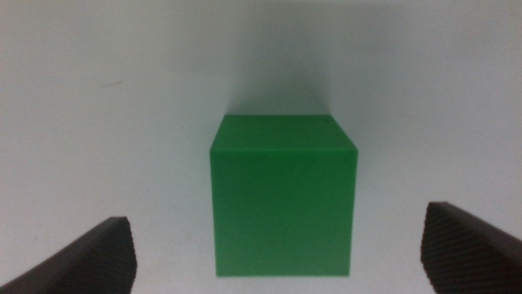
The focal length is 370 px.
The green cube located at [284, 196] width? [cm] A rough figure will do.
5 centimeters.
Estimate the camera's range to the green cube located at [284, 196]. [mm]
132 millimeters.
